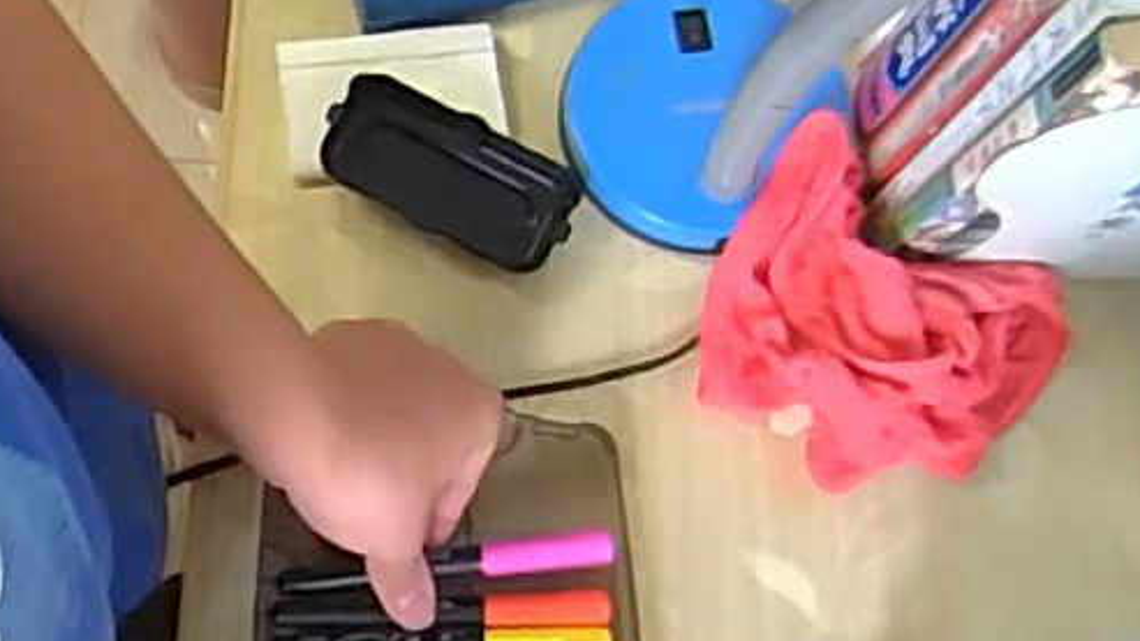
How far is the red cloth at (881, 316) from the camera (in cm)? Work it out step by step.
Opposite edges: (737, 224), (1013, 427)
True size ≈ 14.0 cm
Size in pixels = √((1013 - 737)² + (427 - 224)²) = 343 px
Focal length ≈ 1300 px
Depth = focal length × true size / size in pixels = 1300 × 14.0 / 343 = 53.1 cm
